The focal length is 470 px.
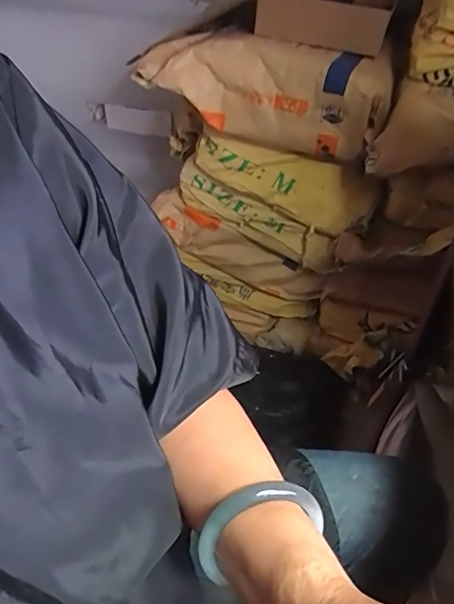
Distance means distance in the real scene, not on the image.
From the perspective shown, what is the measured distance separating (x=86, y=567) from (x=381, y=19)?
112.4 centimetres

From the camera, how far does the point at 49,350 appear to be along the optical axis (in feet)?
0.701

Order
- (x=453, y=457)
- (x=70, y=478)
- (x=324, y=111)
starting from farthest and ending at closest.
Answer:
(x=324, y=111) > (x=453, y=457) > (x=70, y=478)

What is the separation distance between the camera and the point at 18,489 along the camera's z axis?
20.2cm

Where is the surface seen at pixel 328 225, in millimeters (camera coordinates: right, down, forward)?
(243, -183, 1120)

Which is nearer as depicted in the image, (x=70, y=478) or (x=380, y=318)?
(x=70, y=478)

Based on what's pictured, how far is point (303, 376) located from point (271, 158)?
65.4cm

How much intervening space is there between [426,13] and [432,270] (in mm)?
535

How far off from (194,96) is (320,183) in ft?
1.132

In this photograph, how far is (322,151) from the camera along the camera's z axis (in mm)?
1021

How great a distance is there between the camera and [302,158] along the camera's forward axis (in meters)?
1.071

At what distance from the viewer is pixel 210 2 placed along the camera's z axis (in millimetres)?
1412

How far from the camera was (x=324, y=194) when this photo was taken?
1.100 meters

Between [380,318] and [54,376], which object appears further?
[380,318]

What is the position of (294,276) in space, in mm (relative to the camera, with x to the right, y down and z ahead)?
(196, -74, 1351)

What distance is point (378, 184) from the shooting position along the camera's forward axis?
1.016 m

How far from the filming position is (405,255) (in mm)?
1111

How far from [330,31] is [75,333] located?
0.996 metres

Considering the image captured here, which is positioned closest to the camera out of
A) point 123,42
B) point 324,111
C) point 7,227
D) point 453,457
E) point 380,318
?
point 7,227

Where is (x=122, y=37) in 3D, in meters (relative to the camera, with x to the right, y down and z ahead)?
(-0.358, -0.906, 1.602)

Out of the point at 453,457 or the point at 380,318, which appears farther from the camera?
the point at 380,318

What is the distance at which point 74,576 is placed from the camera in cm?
22.3

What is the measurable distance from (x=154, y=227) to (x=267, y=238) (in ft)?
3.258
